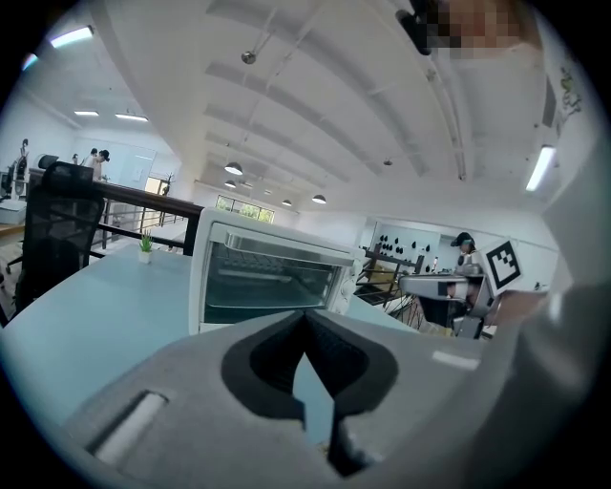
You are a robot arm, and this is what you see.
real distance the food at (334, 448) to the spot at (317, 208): Not in the image.
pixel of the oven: (271, 278)
